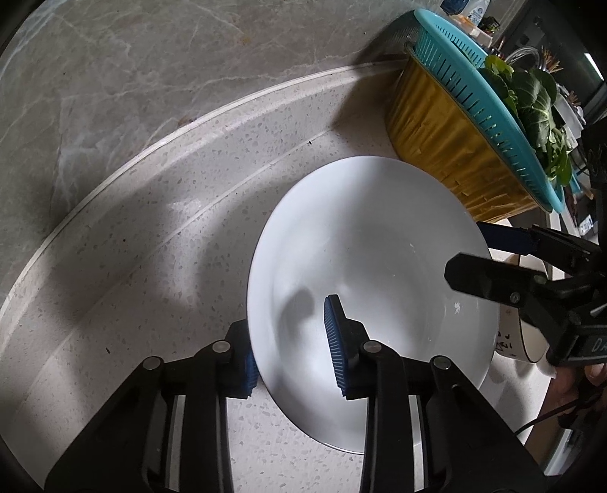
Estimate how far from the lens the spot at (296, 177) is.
That's 0.193 m.

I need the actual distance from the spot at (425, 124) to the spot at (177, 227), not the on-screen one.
Estimated: 0.240 m.

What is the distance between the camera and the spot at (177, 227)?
0.154 m from the camera.

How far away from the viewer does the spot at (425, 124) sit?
The spot at (425, 124) sits about 0.184 m away.

